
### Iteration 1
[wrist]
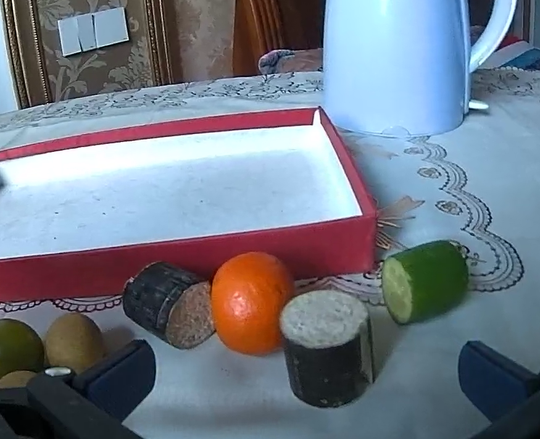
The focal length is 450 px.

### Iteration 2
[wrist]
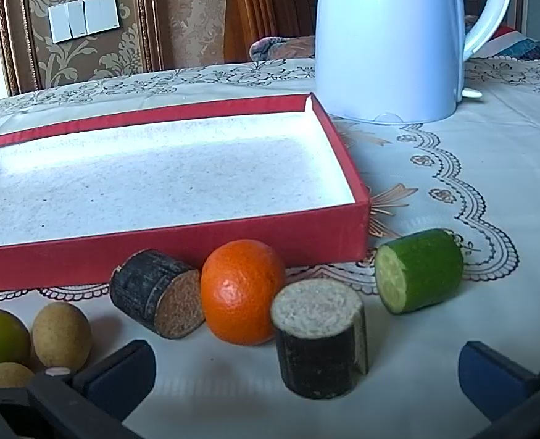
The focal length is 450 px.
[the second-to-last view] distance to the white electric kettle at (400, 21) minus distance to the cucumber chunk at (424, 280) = 19.7 centimetres
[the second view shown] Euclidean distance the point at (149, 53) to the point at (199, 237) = 106.9 centimetres
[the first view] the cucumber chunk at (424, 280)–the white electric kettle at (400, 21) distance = 29.4 centimetres
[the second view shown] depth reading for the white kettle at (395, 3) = 37.8 centimetres
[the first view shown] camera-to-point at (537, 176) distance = 32.4 centimetres
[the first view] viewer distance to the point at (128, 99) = 65.9 centimetres
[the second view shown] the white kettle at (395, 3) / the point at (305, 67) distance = 27.2 centimetres
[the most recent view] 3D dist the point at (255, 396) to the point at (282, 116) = 26.7 centimetres
